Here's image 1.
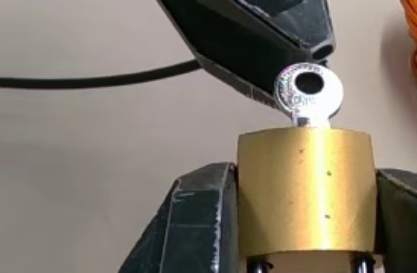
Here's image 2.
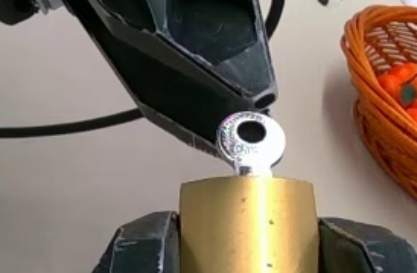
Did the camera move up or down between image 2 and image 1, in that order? down
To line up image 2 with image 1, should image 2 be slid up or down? up
